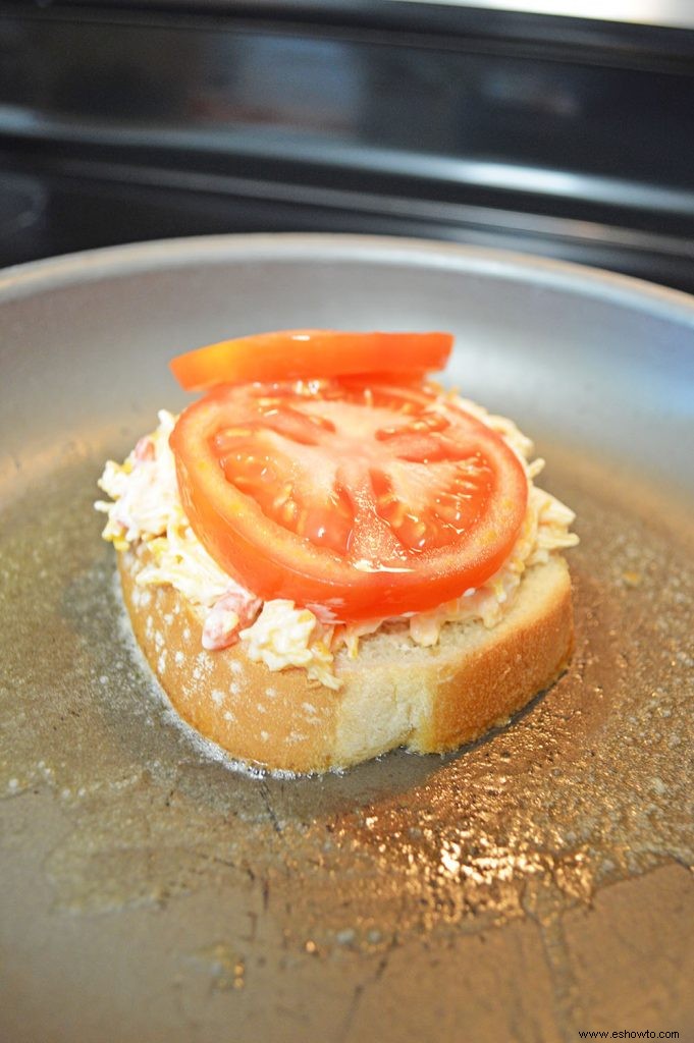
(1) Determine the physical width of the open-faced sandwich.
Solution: 10.4 cm
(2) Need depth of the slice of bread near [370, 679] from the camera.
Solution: 29.6 cm
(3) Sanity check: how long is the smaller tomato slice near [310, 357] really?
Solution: 6.7 cm
